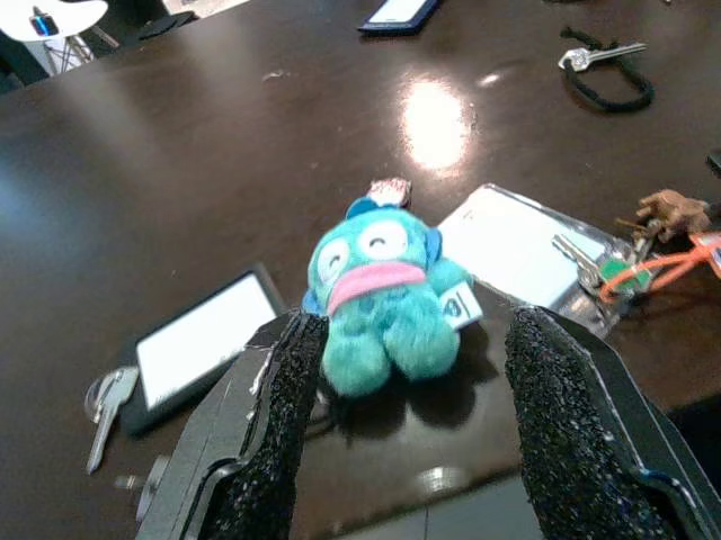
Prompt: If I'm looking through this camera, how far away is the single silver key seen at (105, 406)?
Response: 23.8 centimeters

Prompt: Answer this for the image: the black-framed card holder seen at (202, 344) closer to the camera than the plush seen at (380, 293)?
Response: No

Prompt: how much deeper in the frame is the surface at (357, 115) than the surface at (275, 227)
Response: 7.2 centimeters

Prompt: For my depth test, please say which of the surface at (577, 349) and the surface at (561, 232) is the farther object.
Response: The surface at (561, 232)

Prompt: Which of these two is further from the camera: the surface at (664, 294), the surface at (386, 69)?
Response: The surface at (386, 69)

